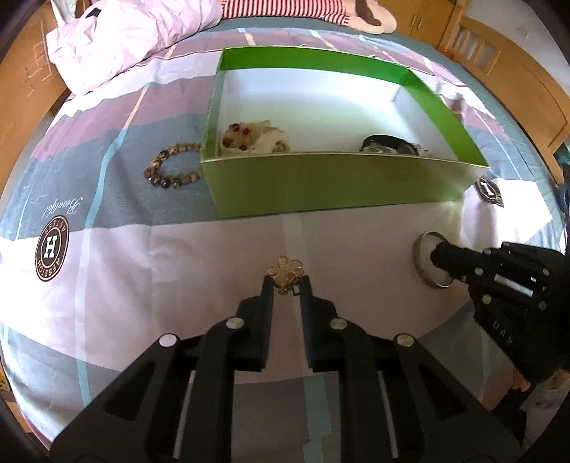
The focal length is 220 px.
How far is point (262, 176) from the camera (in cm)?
13.8
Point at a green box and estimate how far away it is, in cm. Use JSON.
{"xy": [321, 185], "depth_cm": 15.7}
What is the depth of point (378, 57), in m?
0.424
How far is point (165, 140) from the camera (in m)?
0.216
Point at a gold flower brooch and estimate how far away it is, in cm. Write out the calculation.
Pixel: (287, 272)
Edge pixels: (277, 290), (292, 259)
Size in pixels = √((292 − 277)² + (290 − 259)²) = 34 px
Actual size ≈ 2.1 cm
Depth = focal length × actual size / size in pixels = 220 × 2.1 / 34 = 13.6 cm
